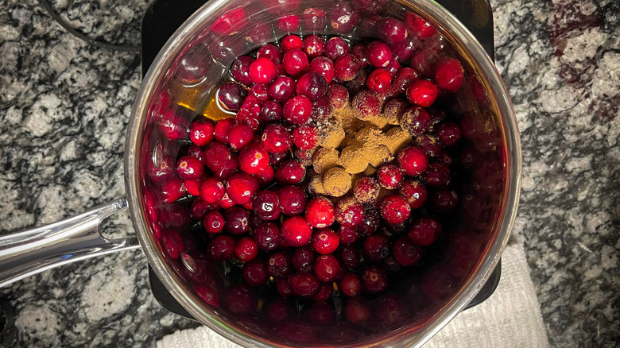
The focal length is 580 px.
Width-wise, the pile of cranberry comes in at 6 in.
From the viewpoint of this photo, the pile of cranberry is 11 in away.
